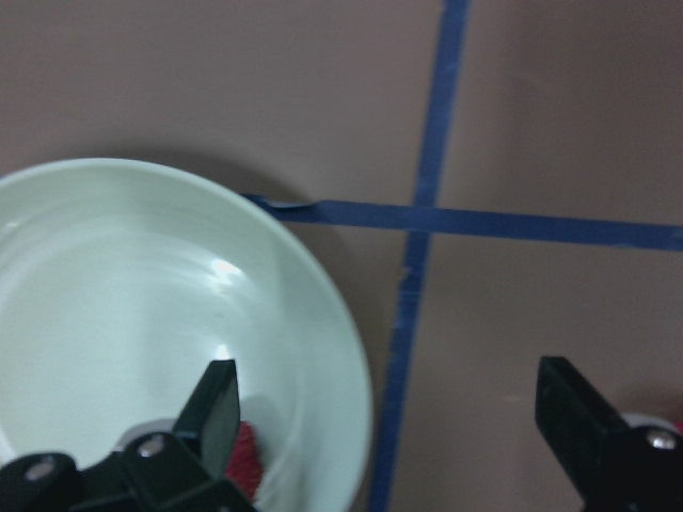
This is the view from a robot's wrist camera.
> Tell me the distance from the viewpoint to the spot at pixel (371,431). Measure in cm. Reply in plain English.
Seen from the camera, the spot at pixel (371,431) lies at a depth of 21.3 centimetres.
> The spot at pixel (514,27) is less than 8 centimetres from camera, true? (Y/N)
N.
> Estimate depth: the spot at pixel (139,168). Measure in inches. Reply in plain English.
The spot at pixel (139,168) sits 6.8 inches from the camera.
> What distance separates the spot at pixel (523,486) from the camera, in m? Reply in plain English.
The spot at pixel (523,486) has a depth from the camera of 0.215 metres.
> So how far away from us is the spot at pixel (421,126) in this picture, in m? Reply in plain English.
From where the picture was taken, the spot at pixel (421,126) is about 0.187 metres away.
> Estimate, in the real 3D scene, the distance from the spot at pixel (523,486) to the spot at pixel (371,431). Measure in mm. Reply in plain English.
The distance separating the spot at pixel (523,486) and the spot at pixel (371,431) is roughly 70 millimetres.
